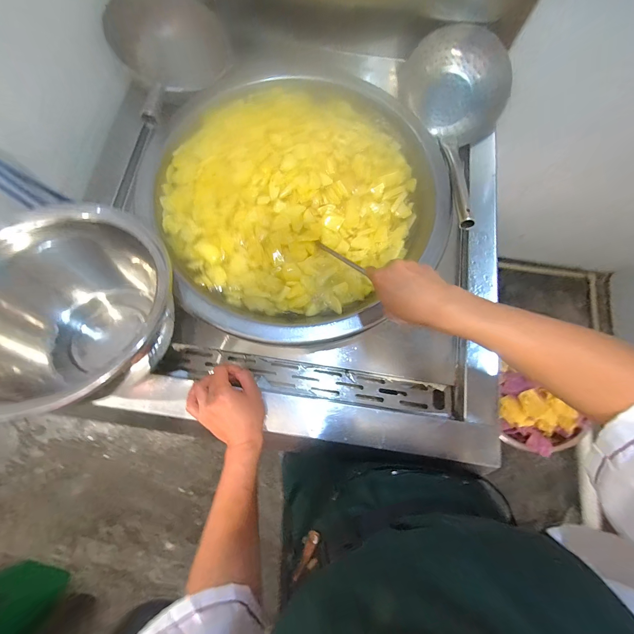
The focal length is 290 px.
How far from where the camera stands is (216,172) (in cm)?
57.4

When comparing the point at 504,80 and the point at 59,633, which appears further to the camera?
the point at 59,633

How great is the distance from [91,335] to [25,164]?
30.7cm

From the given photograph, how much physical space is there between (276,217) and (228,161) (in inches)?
5.80

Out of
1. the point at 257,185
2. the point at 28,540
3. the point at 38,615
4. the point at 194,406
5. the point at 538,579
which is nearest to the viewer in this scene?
the point at 538,579

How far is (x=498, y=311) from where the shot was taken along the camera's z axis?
1.001 ft

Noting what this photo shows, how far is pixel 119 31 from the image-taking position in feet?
1.840

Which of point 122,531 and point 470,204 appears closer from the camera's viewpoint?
point 470,204

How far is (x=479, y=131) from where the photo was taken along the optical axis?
0.625 metres

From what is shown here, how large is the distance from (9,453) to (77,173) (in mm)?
1380

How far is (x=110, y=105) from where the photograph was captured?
585 millimetres

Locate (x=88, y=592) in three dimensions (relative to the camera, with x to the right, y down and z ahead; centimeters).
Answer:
(-84.5, 101.8, 108.6)

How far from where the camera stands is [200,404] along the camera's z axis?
0.442m

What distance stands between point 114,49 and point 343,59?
47.1cm

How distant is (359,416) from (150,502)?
1.279 m

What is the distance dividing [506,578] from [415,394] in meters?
0.354

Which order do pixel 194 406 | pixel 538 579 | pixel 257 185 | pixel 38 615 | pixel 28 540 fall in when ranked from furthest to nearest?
1. pixel 28 540
2. pixel 38 615
3. pixel 257 185
4. pixel 194 406
5. pixel 538 579

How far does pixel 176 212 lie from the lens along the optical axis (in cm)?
55.4

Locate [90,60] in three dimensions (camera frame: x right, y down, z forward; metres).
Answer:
(-0.413, -0.466, 0.535)

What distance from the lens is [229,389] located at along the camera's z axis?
0.432m

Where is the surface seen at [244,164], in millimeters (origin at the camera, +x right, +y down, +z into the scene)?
(-143, -299, 578)

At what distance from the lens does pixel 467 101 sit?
64.2cm
